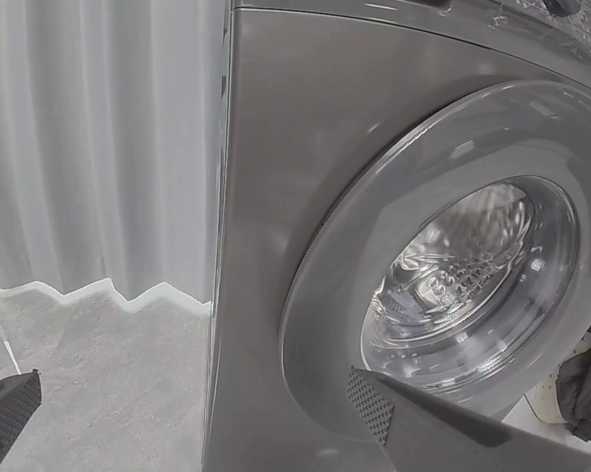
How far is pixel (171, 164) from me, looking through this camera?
Roughly 75.5 cm.

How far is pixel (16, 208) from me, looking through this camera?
Roughly 69.8 cm.

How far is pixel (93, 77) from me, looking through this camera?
Roughly 61.1 cm.

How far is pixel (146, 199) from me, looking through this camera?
Roughly 79.2 cm.

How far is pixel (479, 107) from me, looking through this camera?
Roughly 26.5 cm.

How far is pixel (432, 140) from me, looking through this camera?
Roughly 26.3 cm.

